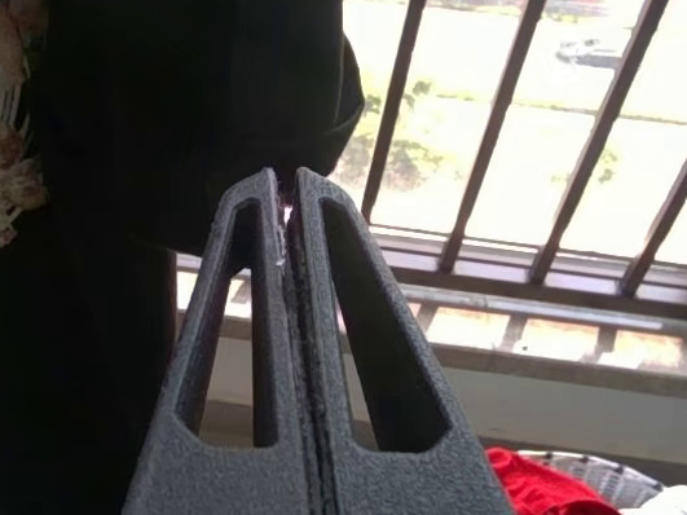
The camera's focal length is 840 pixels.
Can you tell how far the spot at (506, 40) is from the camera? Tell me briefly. Looks like 101.2 cm.
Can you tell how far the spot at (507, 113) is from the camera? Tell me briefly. Looks like 105.7 cm.
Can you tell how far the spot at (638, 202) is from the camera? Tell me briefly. Looks like 119.7 cm.
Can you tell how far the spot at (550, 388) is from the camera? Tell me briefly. Looks like 124.3 cm.
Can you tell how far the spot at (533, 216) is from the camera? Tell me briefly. Looks like 121.4 cm.
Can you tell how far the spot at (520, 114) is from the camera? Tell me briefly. Looks like 109.0 cm.
